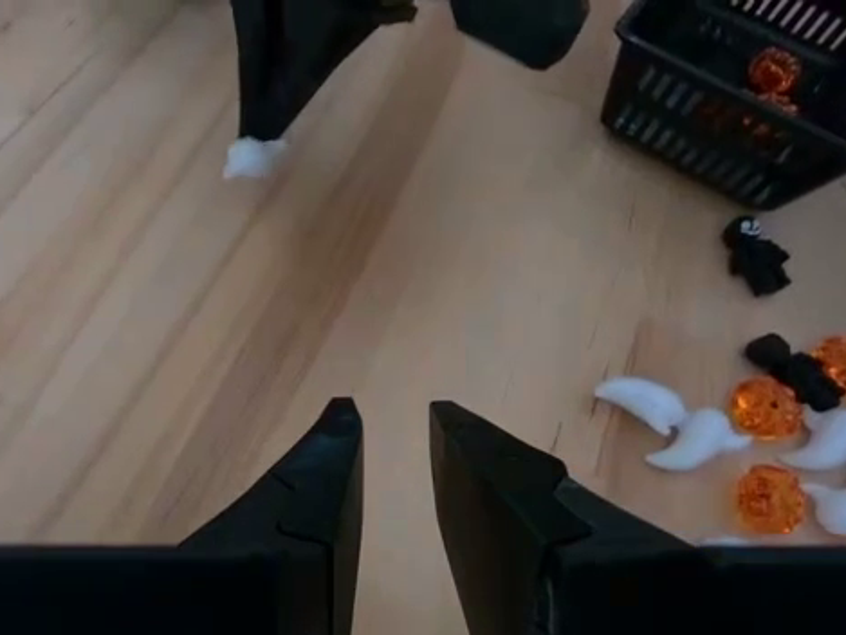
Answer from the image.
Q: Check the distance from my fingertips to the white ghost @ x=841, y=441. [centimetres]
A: 19.5
